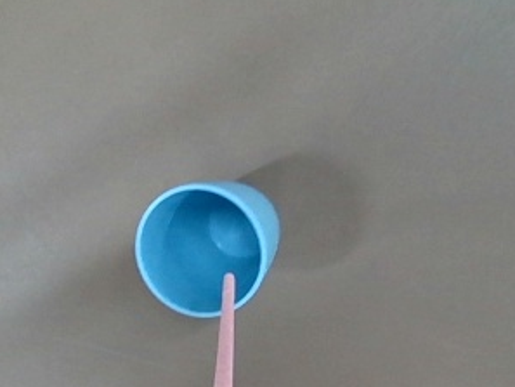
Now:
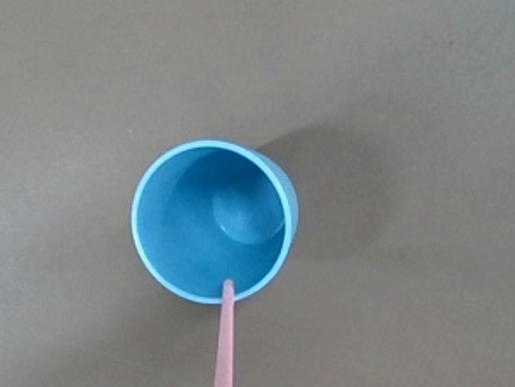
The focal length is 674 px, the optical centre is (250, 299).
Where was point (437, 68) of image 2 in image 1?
[397, 102]
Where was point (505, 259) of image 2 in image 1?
[463, 265]
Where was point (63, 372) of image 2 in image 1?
[86, 370]
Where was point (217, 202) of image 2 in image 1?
[212, 222]
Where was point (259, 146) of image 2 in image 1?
[245, 175]
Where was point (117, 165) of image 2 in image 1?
[124, 192]
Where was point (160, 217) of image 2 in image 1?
[160, 245]
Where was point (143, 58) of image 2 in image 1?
[143, 99]
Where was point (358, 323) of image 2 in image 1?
[337, 323]
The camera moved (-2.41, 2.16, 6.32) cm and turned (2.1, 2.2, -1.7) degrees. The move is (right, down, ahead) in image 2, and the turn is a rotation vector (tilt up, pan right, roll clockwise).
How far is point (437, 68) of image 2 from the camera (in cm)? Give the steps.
In image 1: (397, 102)
Lens distortion: small
Without the rotation = (397, 102) rotated by (-2.1, -2.2, 1.7) degrees = (374, 134)
Shift in y = 134 − 68 = 66 px
Pixels from centre = 134 − 299 = -165 px
Depth = (focal length × move down − pixels from centre × move ahead) / shift = (674 × 2.16 − (-165) × 6.32) / 66 = (1455.84 − (-1042.8)) / 66 = 2498.64 / 66 = 37.9 cm
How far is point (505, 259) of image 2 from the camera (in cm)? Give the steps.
In image 1: (463, 265)
Lens distortion: small
Without the rotation = (463, 265) rotated by (-2.1, -2.2, 1.7) degrees = (435, 296)
Shift in x = 435 − 505 = -70 px
Pixels from centre = 435 − 250 = 185 px
Depth = (focal length × move right − pixels from centre × move ahead) / shift = (674 × (-2.41) − 185 × 6.32) / (-70) = (-1624.34 − 1169.2) / (-70) = -2793.54 / (-70) = 39.9 cm
